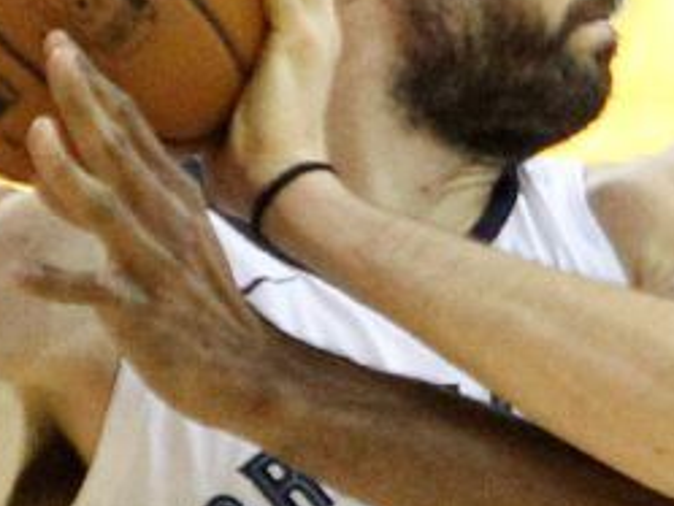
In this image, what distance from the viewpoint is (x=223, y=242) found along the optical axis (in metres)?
6.75

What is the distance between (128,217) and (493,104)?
764 mm

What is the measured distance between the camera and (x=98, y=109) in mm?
5977

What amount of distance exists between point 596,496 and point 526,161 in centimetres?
48

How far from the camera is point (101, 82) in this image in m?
6.01

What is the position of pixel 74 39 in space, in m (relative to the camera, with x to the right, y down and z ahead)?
(-0.22, -0.18, 6.06)

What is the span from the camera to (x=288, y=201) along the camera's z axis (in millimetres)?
6137

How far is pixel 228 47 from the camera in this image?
6.14 meters

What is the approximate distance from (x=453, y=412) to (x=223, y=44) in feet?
1.93

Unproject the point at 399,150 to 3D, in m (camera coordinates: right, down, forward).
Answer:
(0.06, -0.10, 6.87)

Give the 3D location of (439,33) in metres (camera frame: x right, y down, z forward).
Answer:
(0.10, -0.21, 6.78)

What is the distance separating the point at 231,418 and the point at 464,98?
651mm

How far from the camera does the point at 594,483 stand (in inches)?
264

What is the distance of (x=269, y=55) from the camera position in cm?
618

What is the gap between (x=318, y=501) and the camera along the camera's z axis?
21.4 feet

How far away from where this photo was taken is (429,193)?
22.6 ft

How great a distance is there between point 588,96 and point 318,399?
523mm

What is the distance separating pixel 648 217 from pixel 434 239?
0.66 metres
